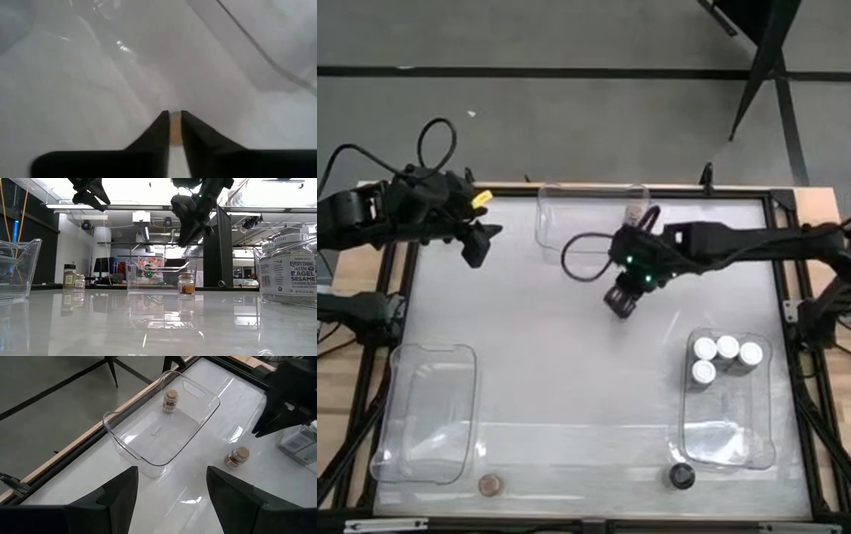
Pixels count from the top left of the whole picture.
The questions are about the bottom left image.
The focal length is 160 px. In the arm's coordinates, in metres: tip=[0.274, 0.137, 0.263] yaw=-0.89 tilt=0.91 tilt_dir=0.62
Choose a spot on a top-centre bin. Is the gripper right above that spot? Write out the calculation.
Top-centre bin: at (163, 430)
Going straight down, the gripper lands at: (154, 523)
Offset right in the image ≈ 0.020 m
Offset up in the image ≈ 0.244 m
Image right, in the arm's axes = (cos(yaw), sin(yaw)) = (cos(-0.89), sin(-0.89)) = (0.629, -0.777)
Image up, in the arm's axes = (-sin(yaw), cos(yaw)) = (0.777, 0.629)
Move = offset right * image right + offset up * image up = 0.020 * (0.629, -0.777) + 0.244 * (0.777, 0.629) = (0.202, 0.138) m
New position = tip + move = (0.274, 0.137) + (0.202, 0.138) = (0.476, 0.275) m
Length of the move = sqrt(0.202^2 + 0.138^2) = 0.245 m
Lined up (within 0.02 m)? 0.245 >= 0.02, so no
